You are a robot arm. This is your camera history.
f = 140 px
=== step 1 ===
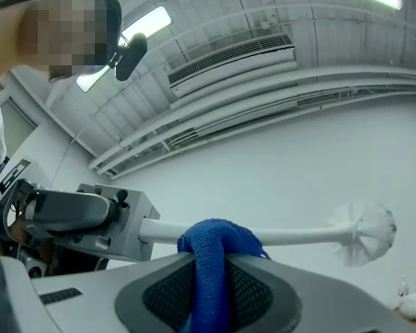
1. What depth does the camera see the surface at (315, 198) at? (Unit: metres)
0.84 m
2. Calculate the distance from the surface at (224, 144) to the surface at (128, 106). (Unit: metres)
1.41 m
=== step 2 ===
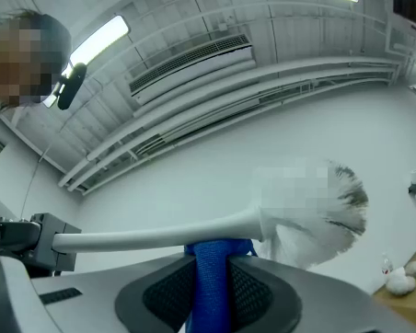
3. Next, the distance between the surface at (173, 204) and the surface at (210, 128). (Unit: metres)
0.96 m
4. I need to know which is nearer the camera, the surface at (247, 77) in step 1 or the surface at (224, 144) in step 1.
the surface at (247, 77) in step 1
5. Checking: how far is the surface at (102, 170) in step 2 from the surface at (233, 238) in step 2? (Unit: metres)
2.81 m
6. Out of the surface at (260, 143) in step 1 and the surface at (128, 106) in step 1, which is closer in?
the surface at (260, 143) in step 1
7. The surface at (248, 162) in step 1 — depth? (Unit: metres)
1.33 m
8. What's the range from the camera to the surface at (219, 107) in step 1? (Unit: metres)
1.50 m
